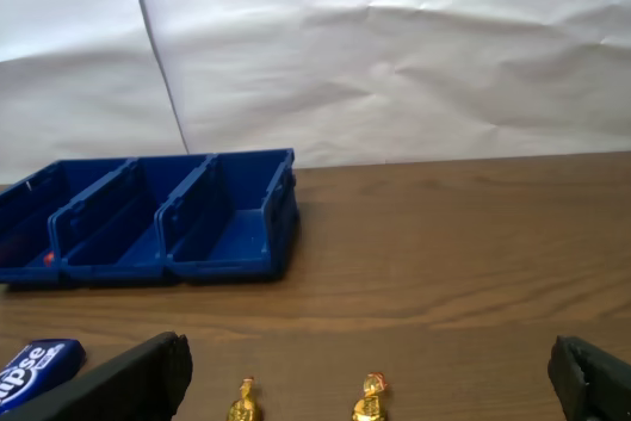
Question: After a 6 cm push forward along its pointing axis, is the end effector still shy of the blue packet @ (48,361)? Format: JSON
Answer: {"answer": true}

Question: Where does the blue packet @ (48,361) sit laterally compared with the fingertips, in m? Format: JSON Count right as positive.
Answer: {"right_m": -0.239}

